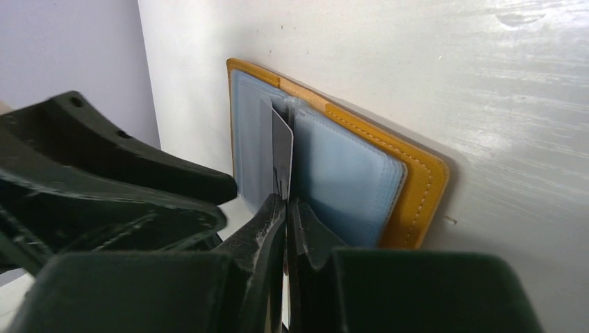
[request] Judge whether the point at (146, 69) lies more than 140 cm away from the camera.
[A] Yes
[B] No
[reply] [B]
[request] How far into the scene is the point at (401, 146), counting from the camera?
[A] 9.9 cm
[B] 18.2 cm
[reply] [A]
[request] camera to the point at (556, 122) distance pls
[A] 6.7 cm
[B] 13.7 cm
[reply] [A]
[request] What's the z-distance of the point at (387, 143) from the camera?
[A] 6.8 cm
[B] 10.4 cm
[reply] [B]
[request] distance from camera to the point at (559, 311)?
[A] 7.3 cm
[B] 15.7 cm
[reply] [A]
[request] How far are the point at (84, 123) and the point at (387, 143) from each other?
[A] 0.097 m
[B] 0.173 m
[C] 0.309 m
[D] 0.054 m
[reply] [B]
